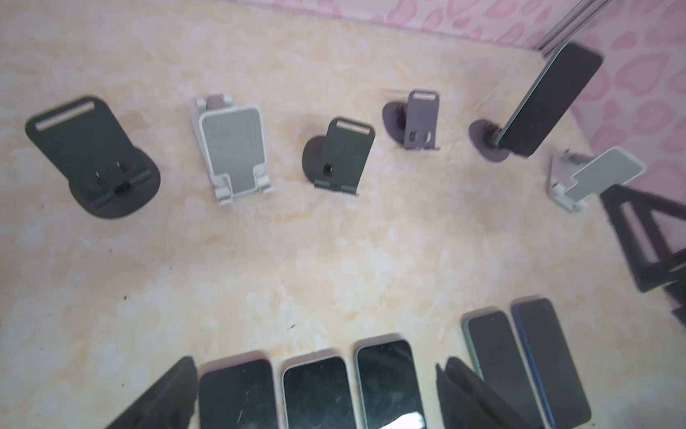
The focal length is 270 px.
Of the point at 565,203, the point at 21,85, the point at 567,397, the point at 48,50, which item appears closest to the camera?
the point at 21,85

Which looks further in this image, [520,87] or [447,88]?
[520,87]

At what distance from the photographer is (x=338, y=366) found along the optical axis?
296mm

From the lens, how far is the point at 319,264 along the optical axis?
1.102 ft

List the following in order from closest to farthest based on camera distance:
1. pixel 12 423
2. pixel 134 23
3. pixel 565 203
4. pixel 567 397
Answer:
pixel 12 423
pixel 134 23
pixel 567 397
pixel 565 203

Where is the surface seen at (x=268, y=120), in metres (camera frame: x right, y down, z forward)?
(-0.107, -0.123, 0.378)

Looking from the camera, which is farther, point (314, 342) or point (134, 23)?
point (134, 23)

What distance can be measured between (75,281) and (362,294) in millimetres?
301

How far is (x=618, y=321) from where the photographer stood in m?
0.484

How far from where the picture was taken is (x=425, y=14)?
580 millimetres

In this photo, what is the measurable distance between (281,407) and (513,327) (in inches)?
12.95

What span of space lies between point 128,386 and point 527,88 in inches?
32.16

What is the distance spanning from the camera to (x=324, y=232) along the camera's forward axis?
352 mm

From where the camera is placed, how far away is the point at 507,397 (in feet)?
1.175

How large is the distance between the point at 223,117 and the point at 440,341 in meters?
0.354

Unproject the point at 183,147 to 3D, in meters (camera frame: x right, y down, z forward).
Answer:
(-0.199, -0.078, 0.323)

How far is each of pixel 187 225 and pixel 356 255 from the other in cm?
20.5

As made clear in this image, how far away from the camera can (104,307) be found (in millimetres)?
244

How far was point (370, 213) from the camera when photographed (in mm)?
387

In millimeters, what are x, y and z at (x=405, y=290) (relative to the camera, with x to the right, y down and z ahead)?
(79, 92, 366)

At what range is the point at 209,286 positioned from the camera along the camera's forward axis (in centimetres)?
28.4

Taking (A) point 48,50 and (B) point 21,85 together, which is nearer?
(B) point 21,85
